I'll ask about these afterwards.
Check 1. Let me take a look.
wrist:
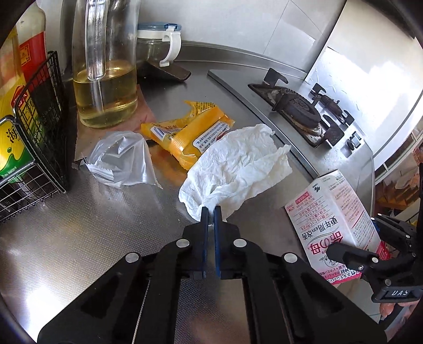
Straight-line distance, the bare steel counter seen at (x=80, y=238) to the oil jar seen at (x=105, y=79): 14 cm.
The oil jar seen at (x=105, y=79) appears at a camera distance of 11 cm.
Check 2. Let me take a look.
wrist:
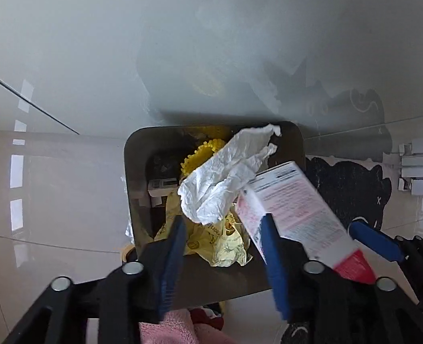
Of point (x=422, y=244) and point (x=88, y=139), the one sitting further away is point (x=88, y=139).
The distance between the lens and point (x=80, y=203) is 53 cm.
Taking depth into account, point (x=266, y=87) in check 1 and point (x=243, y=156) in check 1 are 30 cm apart.
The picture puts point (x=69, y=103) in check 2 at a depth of 23 cm.
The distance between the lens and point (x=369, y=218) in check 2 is 78 cm.
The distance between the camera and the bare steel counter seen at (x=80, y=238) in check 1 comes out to 9 cm.
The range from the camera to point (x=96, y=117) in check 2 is 30 cm.
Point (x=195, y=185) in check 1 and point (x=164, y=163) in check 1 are 5 cm apart.
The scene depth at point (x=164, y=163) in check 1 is 16 cm.
